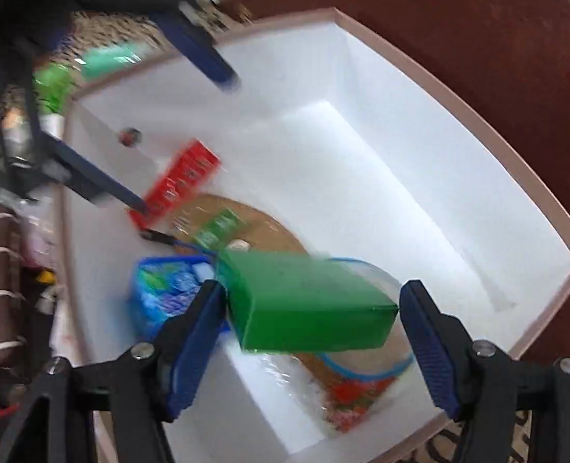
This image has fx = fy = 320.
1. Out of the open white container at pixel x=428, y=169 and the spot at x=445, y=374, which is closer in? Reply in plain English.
Looking at the open white container at pixel x=428, y=169 and the spot at x=445, y=374, the camera sits closer to the spot at x=445, y=374.
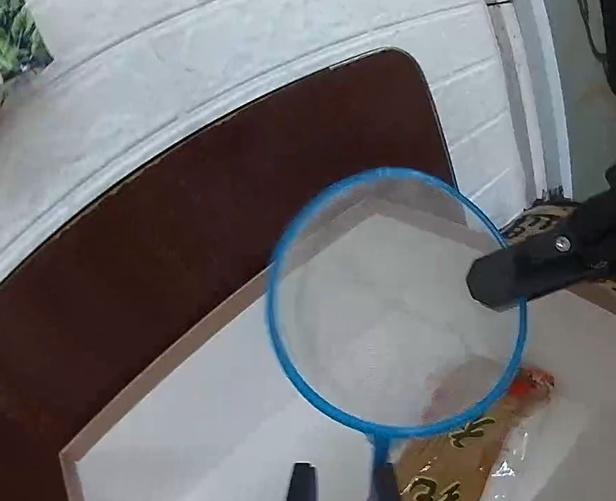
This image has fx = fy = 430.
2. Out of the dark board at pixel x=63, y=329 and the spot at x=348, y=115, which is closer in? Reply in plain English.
Looking at the dark board at pixel x=63, y=329 and the spot at x=348, y=115, the camera sits closer to the dark board at pixel x=63, y=329.
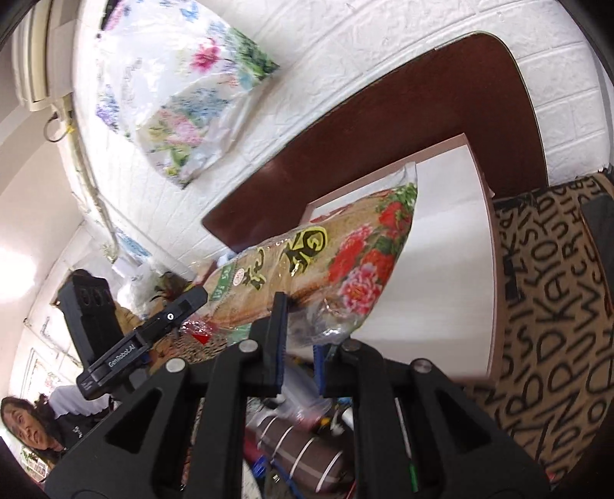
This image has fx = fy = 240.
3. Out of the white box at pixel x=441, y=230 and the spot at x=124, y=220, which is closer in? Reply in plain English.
Looking at the white box at pixel x=441, y=230 and the spot at x=124, y=220, the camera sits closer to the white box at pixel x=441, y=230.
